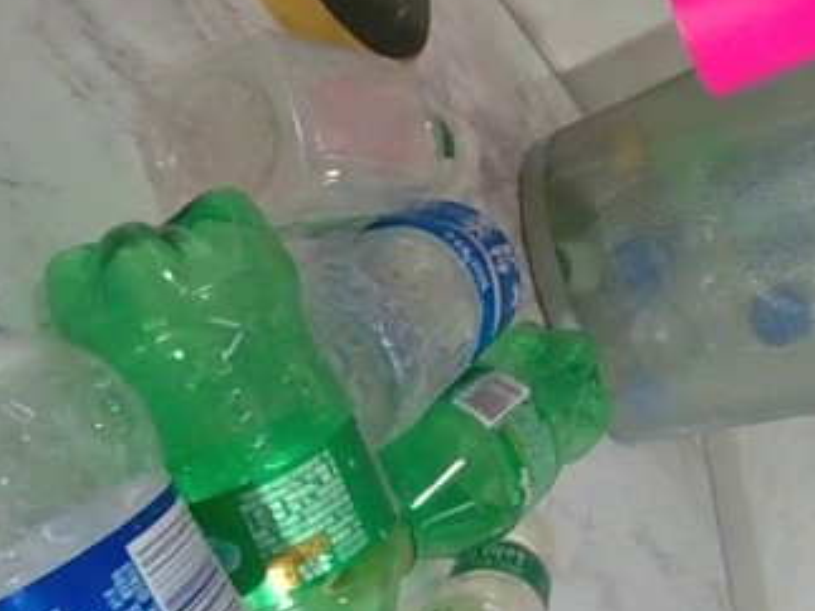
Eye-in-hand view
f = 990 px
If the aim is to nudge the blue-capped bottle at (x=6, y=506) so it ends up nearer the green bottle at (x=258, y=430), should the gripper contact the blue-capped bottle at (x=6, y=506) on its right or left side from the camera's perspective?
left

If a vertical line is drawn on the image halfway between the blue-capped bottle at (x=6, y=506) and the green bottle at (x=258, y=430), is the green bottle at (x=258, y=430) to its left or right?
right

